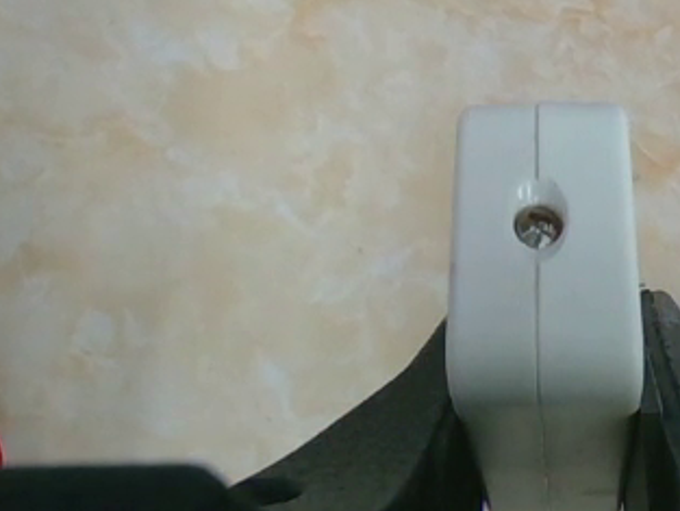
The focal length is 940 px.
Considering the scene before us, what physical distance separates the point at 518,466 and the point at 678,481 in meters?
0.028

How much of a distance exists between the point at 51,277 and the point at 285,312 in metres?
0.085

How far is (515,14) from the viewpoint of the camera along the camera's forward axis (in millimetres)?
486

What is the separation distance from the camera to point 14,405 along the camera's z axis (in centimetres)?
35.4

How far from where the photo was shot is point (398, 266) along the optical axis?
1.367 feet

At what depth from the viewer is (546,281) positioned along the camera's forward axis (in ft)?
0.316

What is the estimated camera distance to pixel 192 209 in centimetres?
39.5

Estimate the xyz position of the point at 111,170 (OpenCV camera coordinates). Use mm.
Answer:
(-84, -33, 389)

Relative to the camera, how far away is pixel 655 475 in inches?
3.88

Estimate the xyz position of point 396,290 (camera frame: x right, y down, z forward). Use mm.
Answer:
(26, 15, 413)

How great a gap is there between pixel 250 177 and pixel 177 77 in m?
0.051

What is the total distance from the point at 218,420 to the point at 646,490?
11.03 inches

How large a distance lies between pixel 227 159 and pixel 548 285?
12.59 inches

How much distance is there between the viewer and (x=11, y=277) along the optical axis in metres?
0.366

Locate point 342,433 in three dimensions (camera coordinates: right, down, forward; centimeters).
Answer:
(0.1, 1.8, 9.7)

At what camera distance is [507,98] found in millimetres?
466

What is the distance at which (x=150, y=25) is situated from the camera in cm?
41.3
